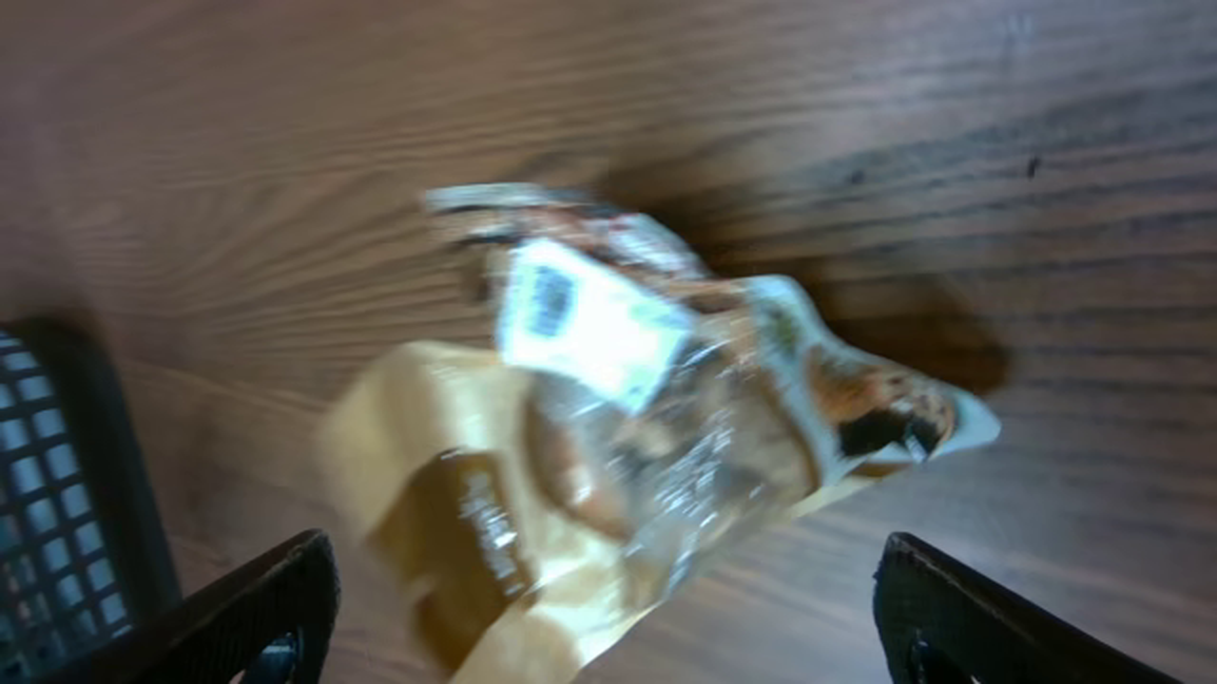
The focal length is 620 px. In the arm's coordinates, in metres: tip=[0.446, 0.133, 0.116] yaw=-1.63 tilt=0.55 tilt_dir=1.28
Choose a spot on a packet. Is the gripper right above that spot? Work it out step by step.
Packet: at (605, 445)
Going straight down, the gripper lands at: (766, 390)
Error right in the picture ≈ -0.046 m
Error up in the picture ≈ -0.025 m
Picture right, in the arm's axes = (cos(yaw), sin(yaw)) = (cos(-1.63), sin(-1.63)) = (-0.059, -0.998)
Picture up, in the arm's axes = (-sin(yaw), cos(yaw)) = (0.998, -0.059)
Move = error right * picture right + error up * picture up = -0.046 * (-0.059, -0.998) + (-0.025) * (0.998, -0.059) = (-0.022, 0.047) m
New position = tip + move = (0.446, 0.133) + (-0.022, 0.047) = (0.424, 0.180) m
Distance to move = sqrt((-0.022)^2 + 0.047^2) = 0.052 m
Lined up (within 0.02 m)? 0.052 >= 0.02, so no
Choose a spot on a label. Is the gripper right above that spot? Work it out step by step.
Label: at (590, 329)
Going straight down, the gripper lands at: (766, 390)
Error right in the picture ≈ -0.047 m
Error up in the picture ≈ 0.013 m
Picture right, in the arm's axes = (cos(yaw), sin(yaw)) = (cos(-1.63), sin(-1.63)) = (-0.059, -0.998)
Picture up, in the arm's axes = (-sin(yaw), cos(yaw)) = (0.998, -0.059)
Move = error right * picture right + error up * picture up = -0.047 * (-0.059, -0.998) + 0.013 * (0.998, -0.059) = (0.016, 0.046) m
New position = tip + move = (0.446, 0.133) + (0.016, 0.046) = (0.462, 0.179) m
Distance to move = sqrt(0.016^2 + 0.046^2) = 0.049 m
Lined up (within 0.02 m)? 0.049 >= 0.02, so no
